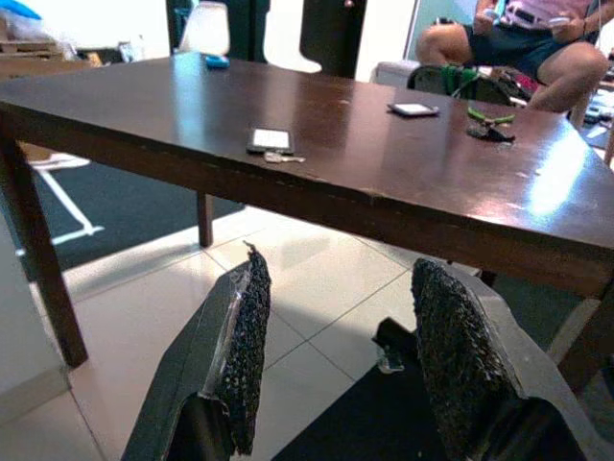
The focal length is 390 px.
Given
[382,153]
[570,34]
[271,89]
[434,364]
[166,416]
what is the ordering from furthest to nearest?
[570,34] > [271,89] > [382,153] > [434,364] > [166,416]

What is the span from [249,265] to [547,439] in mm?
70

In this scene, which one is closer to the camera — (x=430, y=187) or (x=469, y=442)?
(x=469, y=442)

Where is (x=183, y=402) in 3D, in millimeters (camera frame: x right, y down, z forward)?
(-21, 29, 65)

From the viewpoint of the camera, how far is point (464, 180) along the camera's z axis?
1.662 feet

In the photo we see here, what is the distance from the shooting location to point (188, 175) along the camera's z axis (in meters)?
0.548

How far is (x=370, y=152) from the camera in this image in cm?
56.8

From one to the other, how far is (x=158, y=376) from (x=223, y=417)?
0.048 ft

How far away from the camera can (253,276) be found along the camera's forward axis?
98mm

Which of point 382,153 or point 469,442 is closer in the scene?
point 469,442

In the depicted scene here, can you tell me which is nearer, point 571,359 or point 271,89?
point 571,359

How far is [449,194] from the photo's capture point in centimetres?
46.1

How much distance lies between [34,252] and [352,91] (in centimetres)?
79.1

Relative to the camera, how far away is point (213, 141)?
54.2cm

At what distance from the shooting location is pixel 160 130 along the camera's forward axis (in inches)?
22.06

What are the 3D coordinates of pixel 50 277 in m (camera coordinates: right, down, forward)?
(-0.573, 0.106, 0.868)

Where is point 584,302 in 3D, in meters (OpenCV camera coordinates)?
(0.336, 0.088, 0.475)

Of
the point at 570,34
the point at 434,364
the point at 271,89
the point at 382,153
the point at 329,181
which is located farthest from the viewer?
the point at 570,34

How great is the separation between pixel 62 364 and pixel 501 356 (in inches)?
42.65

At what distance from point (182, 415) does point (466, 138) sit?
71.3 centimetres

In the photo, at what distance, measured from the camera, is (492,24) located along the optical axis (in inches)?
58.83

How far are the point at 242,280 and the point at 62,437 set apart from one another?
3.330 feet

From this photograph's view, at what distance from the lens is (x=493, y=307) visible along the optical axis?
0.080 m
